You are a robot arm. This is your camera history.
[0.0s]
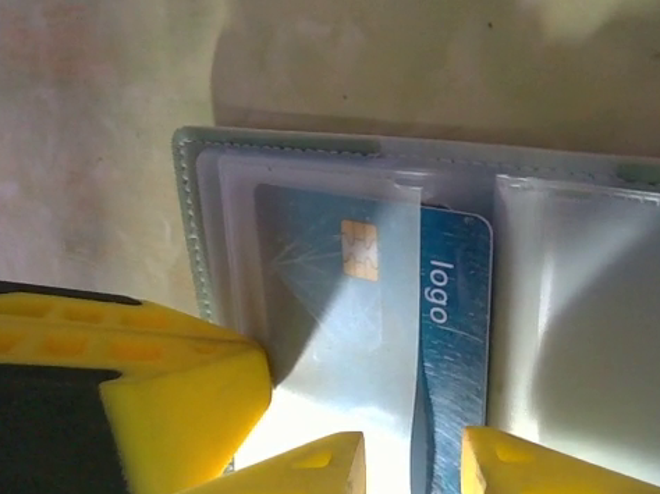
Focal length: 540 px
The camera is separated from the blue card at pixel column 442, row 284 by 0.094 meters.
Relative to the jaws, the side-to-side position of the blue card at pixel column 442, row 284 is 0.005 meters right.
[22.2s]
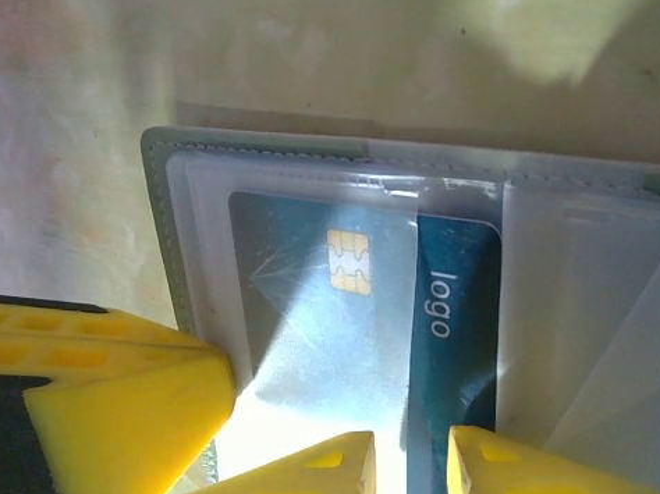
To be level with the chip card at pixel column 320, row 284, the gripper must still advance 0.020 meters.
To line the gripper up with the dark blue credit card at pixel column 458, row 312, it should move 0.007 meters right and 0.027 meters up.
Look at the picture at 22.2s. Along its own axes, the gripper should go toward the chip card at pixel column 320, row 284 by 0.017 meters left and 0.023 meters up.
